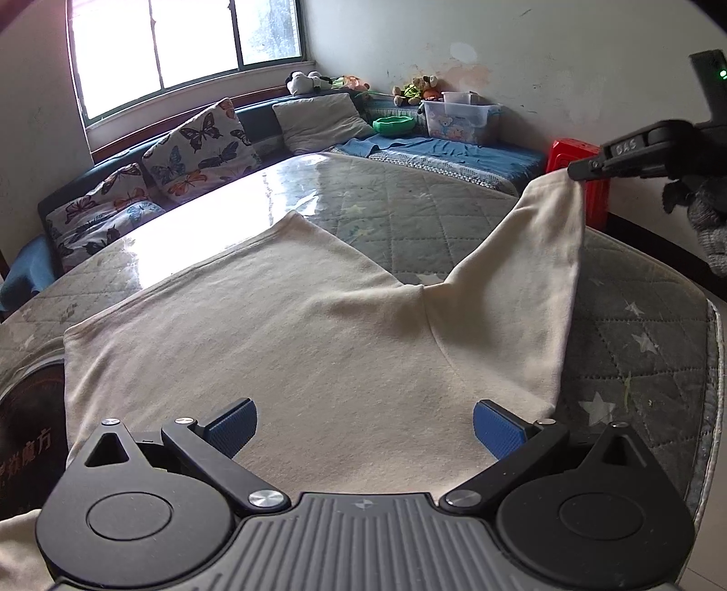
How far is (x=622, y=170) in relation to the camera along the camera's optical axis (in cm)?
18.2

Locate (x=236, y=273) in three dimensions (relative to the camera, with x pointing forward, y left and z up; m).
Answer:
(0.286, 0.115, 0.042)

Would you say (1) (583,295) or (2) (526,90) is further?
(2) (526,90)

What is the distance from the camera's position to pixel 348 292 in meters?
0.243

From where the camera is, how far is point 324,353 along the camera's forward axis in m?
0.206

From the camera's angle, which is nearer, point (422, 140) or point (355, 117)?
point (422, 140)

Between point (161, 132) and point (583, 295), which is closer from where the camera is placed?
point (583, 295)

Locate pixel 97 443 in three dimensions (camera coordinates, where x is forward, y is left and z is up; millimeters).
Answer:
(67, 75, -34)

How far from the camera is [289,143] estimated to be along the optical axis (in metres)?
1.899

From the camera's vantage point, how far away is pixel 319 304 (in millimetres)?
239

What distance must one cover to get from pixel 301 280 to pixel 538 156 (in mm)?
1834

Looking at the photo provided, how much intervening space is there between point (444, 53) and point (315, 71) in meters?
1.410

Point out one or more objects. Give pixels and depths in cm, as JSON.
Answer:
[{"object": "sleeve", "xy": [540, 254], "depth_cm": 24.0}]

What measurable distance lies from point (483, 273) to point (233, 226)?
29.9 centimetres

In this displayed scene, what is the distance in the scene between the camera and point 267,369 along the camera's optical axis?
20.0 centimetres

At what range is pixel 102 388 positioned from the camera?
0.638ft

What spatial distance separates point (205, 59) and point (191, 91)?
368 mm

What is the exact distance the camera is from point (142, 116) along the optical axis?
173.8 cm
